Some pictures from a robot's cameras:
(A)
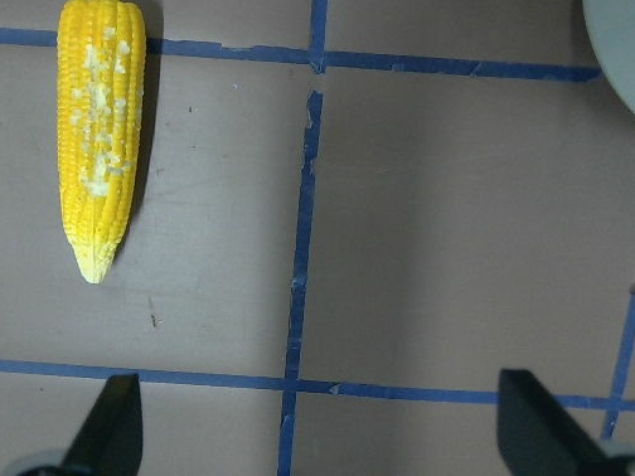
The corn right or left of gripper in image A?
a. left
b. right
a
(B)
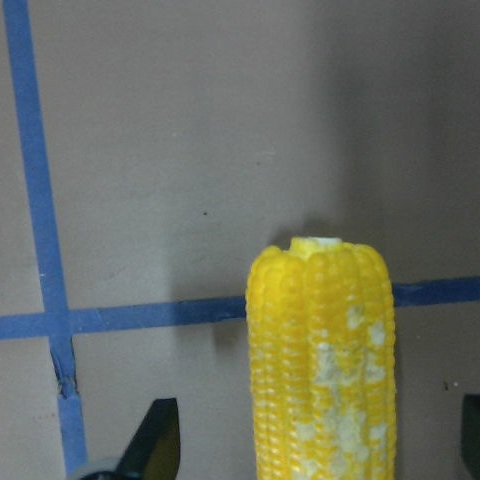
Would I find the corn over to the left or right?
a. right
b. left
a
